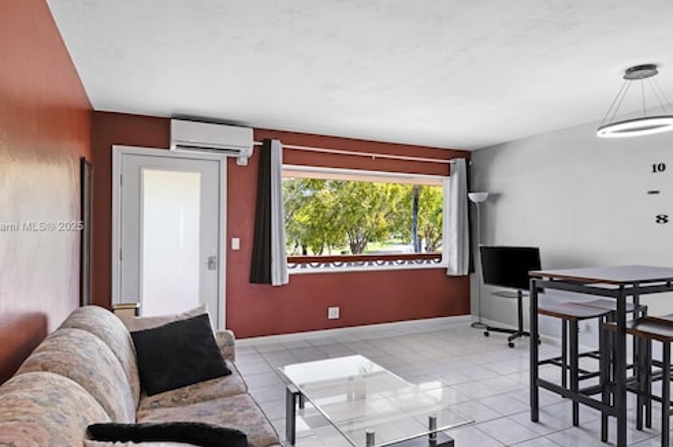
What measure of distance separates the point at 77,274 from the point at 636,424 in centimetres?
399

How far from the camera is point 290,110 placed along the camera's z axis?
418 cm

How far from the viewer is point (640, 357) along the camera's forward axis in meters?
2.86

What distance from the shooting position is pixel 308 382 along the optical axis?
2.77 m

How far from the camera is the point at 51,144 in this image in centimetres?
236

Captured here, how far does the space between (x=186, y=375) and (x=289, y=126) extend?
301cm

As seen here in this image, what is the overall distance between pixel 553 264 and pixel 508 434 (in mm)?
2676

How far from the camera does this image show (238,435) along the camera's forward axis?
4.35 ft

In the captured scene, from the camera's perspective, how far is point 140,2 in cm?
222

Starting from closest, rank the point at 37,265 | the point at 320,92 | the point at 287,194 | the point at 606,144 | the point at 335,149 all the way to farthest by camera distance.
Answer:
1. the point at 37,265
2. the point at 320,92
3. the point at 606,144
4. the point at 335,149
5. the point at 287,194

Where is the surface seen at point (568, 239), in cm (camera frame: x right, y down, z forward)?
(250, 18, 484)

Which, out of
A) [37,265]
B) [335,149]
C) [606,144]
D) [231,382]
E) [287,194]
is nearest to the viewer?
[37,265]

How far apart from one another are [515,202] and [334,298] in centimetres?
249

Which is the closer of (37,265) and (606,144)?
(37,265)

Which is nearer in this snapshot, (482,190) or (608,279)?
(608,279)

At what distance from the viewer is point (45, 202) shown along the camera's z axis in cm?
223

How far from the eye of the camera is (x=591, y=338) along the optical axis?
4.58 m

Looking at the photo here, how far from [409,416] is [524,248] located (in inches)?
125

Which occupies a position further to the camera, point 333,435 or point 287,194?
point 287,194

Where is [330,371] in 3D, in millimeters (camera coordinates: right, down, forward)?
(-39, 983, 3014)

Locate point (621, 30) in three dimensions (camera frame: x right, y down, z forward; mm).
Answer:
(1561, -1054, 2457)

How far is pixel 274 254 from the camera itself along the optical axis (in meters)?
4.82

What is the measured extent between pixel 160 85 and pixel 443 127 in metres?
2.83
